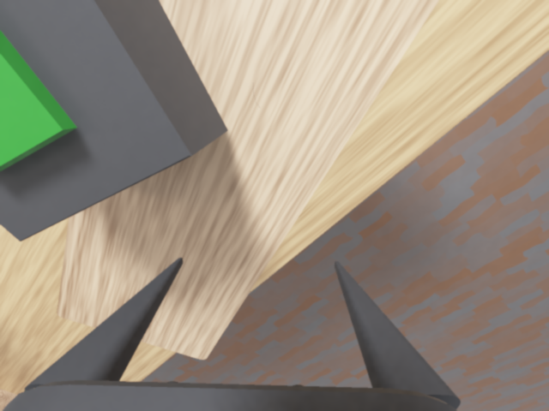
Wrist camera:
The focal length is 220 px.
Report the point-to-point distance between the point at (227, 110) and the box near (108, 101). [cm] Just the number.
10.2

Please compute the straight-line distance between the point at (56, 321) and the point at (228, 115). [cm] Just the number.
38.0

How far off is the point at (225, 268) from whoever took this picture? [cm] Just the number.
26.8

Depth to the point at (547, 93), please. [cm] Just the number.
78.1

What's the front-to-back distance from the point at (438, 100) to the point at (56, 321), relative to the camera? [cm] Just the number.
12.9

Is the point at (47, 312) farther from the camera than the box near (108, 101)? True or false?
true

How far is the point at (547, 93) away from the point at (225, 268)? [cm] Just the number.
122.3

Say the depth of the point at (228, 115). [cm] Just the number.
19.3

